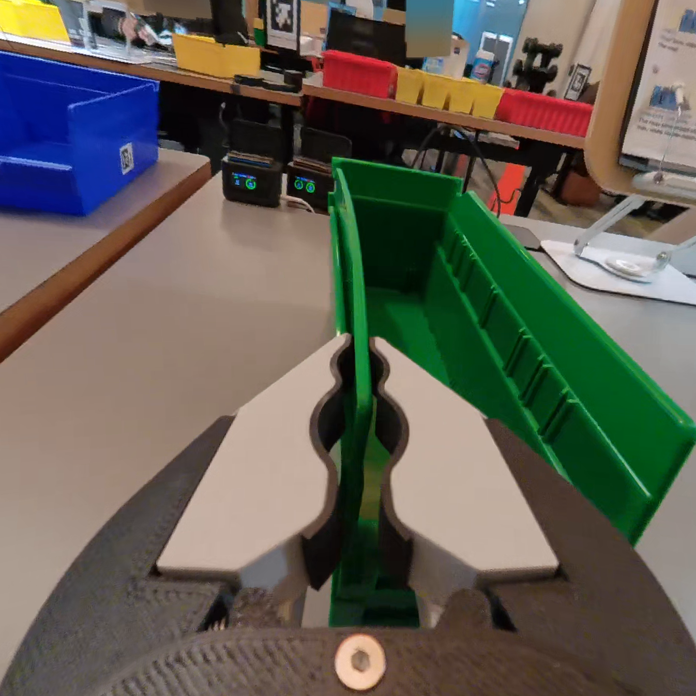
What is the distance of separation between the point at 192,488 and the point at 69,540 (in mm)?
164

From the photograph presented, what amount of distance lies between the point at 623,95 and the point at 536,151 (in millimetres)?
1549

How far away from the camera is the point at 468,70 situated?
255.8cm

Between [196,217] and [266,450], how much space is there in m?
0.51

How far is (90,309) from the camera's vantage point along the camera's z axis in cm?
34.3

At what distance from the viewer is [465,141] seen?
5.984 ft

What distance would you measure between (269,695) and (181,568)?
2.5 cm

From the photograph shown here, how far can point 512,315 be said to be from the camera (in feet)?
0.72

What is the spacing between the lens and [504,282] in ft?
0.78

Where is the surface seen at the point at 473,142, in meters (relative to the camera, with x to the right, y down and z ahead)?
(0.530, -0.845, 1.789)

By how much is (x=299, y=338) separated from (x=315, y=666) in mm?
311

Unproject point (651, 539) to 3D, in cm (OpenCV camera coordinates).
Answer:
(18.2, 11.5, 23.3)

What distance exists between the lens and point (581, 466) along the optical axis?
15.5 cm

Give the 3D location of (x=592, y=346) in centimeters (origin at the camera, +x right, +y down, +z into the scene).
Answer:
(9.9, 0.0, 16.3)

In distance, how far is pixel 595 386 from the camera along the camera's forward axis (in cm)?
15.7

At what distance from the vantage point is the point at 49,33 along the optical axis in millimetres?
1728

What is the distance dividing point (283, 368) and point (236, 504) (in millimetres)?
246

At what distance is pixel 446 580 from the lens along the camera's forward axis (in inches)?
2.53
